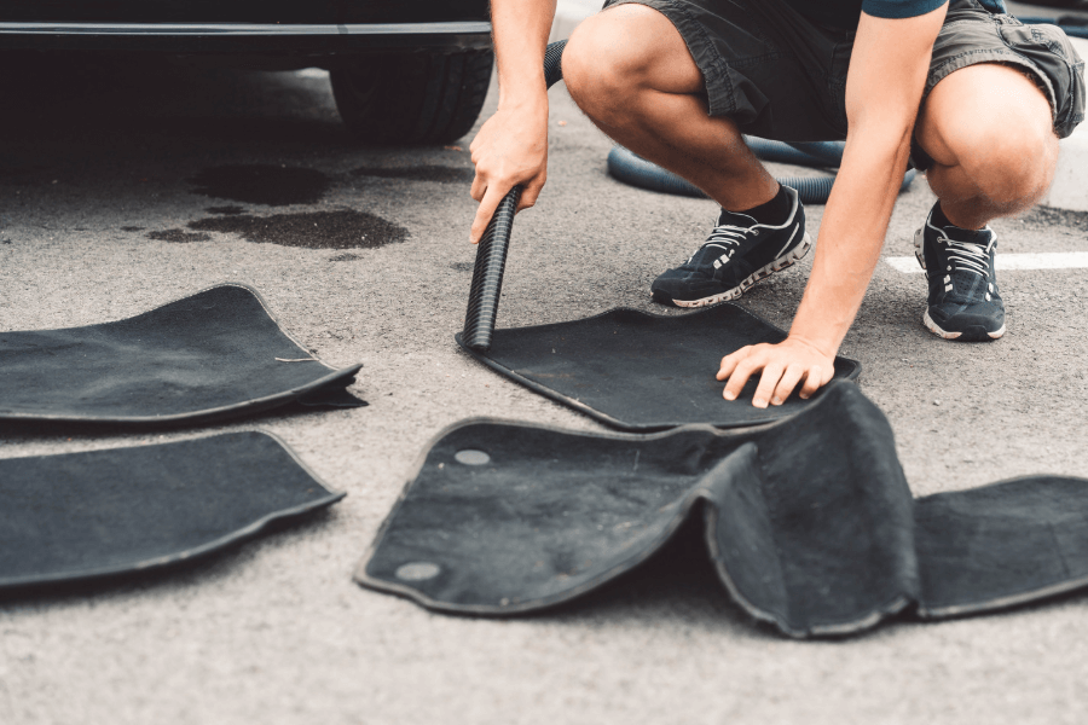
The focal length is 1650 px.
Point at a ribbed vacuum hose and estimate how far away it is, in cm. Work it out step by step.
Position in the image: (497, 245)
Opposite edges: (468, 348), (556, 41)
Span in pixels = √((556 − 468)² + (348 − 41)²) = 319 px
Actual span ≈ 45.0 cm
Distance from the camera = focal length × actual span ÷ span in pixels = 1650 × 45.0 ÷ 319 = 232.8 cm
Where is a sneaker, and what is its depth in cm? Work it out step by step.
Position in the image: (735, 259)
Opposite edges: (655, 301), (805, 220)
Span in pixels = √((805 − 655)² + (301 − 220)²) = 170 px
Actual span ≈ 27.2 cm
Distance from the camera = focal length × actual span ÷ span in pixels = 1650 × 27.2 ÷ 170 = 264.0 cm
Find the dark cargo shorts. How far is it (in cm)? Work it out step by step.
Position in the image: (812, 56)
Opposite edges: (605, 4), (1082, 81)
Span in pixels = √((1082 − 605)² + (81 − 4)²) = 483 px
Actual span ≈ 74.0 cm
Distance from the camera = focal length × actual span ÷ span in pixels = 1650 × 74.0 ÷ 483 = 252.8 cm
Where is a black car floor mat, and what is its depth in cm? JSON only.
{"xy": [757, 511], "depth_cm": 187.9}
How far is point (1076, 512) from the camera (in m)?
1.920
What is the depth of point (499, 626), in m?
1.753
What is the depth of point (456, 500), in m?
1.919
